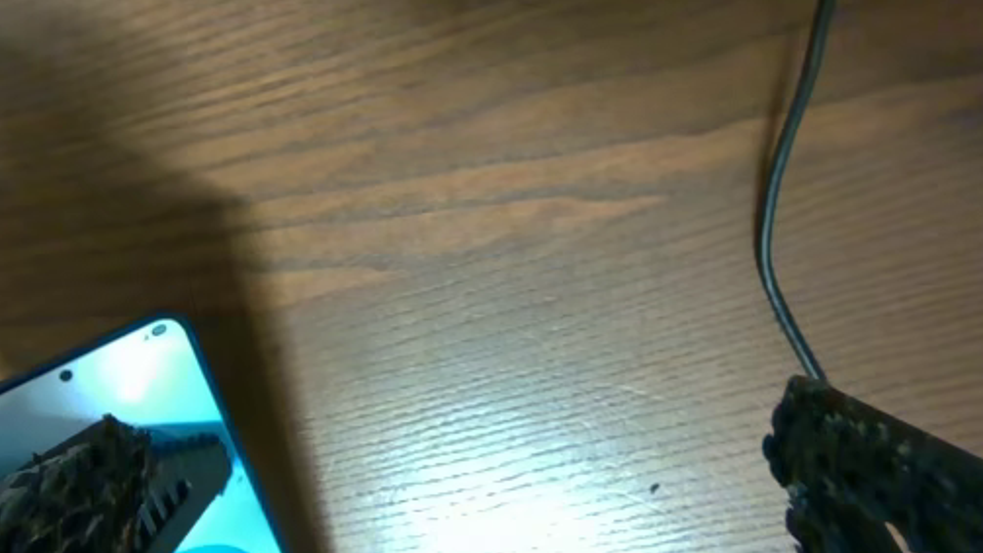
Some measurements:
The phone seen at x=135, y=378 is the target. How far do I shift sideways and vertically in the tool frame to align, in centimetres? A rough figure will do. Shift 9 cm left and 5 cm down.
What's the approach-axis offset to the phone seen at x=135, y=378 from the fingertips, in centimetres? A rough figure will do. 9 cm or so.
